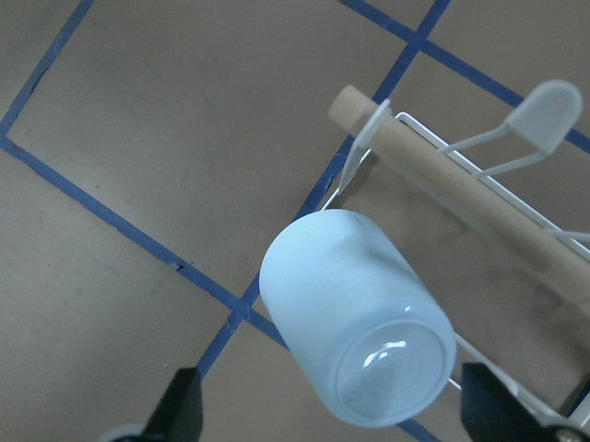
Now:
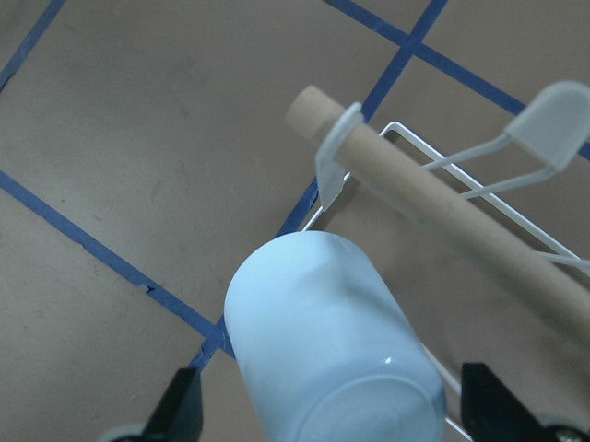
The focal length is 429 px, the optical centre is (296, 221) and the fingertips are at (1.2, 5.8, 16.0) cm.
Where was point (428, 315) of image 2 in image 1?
[431, 286]
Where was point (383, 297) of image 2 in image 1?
[401, 262]
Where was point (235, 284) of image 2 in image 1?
[271, 256]
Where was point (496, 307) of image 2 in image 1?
[493, 278]
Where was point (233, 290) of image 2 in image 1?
[269, 261]
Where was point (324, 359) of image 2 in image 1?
[355, 309]
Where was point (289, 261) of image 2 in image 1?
[320, 234]
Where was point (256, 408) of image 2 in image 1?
[296, 353]
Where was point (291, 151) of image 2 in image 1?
[308, 139]
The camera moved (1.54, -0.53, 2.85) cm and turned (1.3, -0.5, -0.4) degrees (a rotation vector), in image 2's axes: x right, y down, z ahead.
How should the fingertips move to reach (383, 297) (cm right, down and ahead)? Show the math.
Same point in image 1: (401, 262)
Lens distortion: small
With the camera's turn undone = (401, 262) rotated by (-1.3, 0.5, 0.4) degrees = (405, 273)
Shift in y = 273 - 297 = -24 px
Pixels from centre = 273 - 221 = 52 px
Depth = (focal length * move down - pixels from centre * move ahead) / shift = (429 * (-0.53) - 52 * 2.85) / (-24) = (-227.37 - 148.2) / (-24) = -375.57 / (-24) = 15.6 cm
Right of the camera = (x - centre x) * depth / focal length = (383 - 296) * 15.6 / 429 = 3.2 cm
Down from the camera = (y - centre y) * depth / focal length = (297 - 221) * 15.6 / 429 = 2.8 cm
Offset = (right, down, depth) - fingertips = (3.2, 2.8, 15.6) - (1.2, 5.8, 16.0) = (2.0, -3.0, -0.4) cm
If I closed now, would that point be between the fingertips? no
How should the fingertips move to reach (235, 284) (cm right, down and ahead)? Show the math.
Same point in image 1: (271, 256)
Lens distortion: small
With the camera's turn undone = (271, 256) rotated by (-1.3, 0.5, 0.4) degrees = (274, 266)
Shift in x = 274 - 235 = 39 px
Pixels from centre = 274 - 296 = -22 px
Depth = (focal length * move right - pixels from centre * move ahead) / shift = (429 * 1.54 - (-22) * 2.85) / 39 = (660.66 - (-62.7)) / 39 = 723.36 / 39 = 18.5 cm
Right of the camera = (x - centre x) * depth / focal length = (235 - 296) * 18.5 / 429 = -2.6 cm
Down from the camera = (y - centre y) * depth / focal length = (284 - 221) * 18.5 / 429 = 2.7 cm
Offset = (right, down, depth) - fingertips = (-2.6, 2.7, 18.5) - (1.2, 5.8, 16.0) = (-3.8, -3.1, 2.5) cm
If I closed now, would that point be between the fingertips? no
